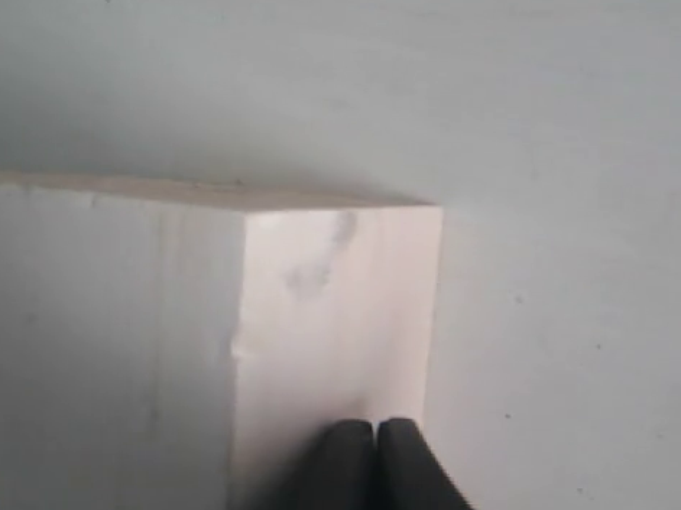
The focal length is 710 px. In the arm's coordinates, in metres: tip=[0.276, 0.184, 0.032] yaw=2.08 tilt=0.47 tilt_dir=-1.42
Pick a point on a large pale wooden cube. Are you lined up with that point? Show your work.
Large pale wooden cube: at (106, 439)
Where the gripper would land: (459, 388)
Error right in the picture: about -0.030 m
Error up in the picture: about 0.011 m, ignoring height (the point only appears below the landing spot because of the viewpoint)
Picture right, in the arm's axes = (cos(yaw), sin(yaw)) = (cos(2.08), sin(2.08)) = (-0.487, 0.873)
Picture up, in the arm's axes = (-sin(yaw), cos(yaw)) = (-0.873, -0.487)
Move = error right * picture right + error up * picture up = -0.030 * (-0.487, 0.873) + 0.011 * (-0.873, -0.487) = (0.005, -0.032) m
Target = tip + move = (0.276, 0.184) + (0.005, -0.032) = (0.281, 0.152) m
Length of the move = sqrt(0.005^2 + (-0.032)^2) = 0.032 m
Lined up (within 0.02 m)? 0.032 >= 0.02, so no
